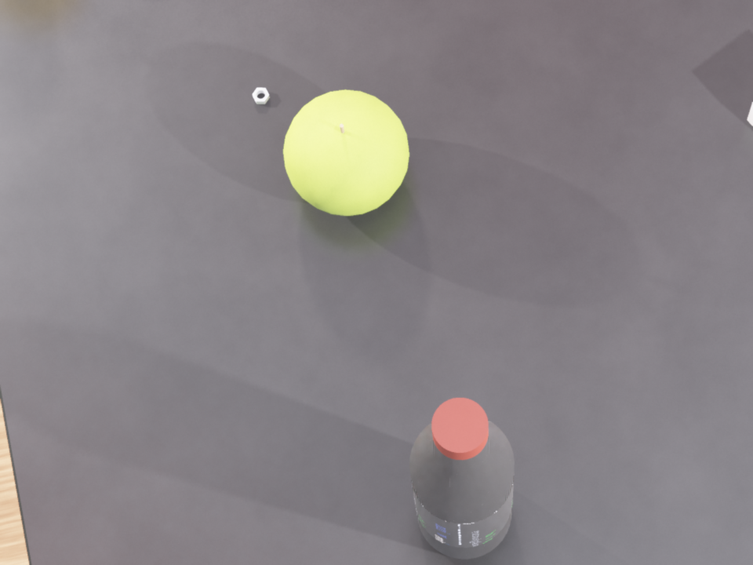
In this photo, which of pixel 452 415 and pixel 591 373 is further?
pixel 591 373

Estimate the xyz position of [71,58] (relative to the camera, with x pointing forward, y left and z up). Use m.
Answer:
(1.429, 0.209, 0.154)

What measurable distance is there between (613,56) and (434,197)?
15.8cm

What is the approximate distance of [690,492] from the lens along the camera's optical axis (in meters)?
1.316

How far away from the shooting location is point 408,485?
1327 millimetres

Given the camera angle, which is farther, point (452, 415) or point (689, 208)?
point (689, 208)

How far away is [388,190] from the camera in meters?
1.341

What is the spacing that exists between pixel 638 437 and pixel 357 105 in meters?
0.278

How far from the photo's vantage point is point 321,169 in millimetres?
1323

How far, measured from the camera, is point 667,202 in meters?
1.376

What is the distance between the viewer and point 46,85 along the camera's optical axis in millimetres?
1424

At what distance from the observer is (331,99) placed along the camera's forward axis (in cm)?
133.7

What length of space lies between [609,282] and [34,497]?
0.398m

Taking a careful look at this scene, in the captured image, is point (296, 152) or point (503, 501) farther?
point (296, 152)

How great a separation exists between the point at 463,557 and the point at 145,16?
43.5 cm

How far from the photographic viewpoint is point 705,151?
138.6cm

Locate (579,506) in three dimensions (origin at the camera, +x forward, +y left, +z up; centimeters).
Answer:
(131.7, -12.8, -14.2)

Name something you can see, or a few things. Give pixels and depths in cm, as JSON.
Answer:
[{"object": "bottle", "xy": [463, 480], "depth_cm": 115.0}]
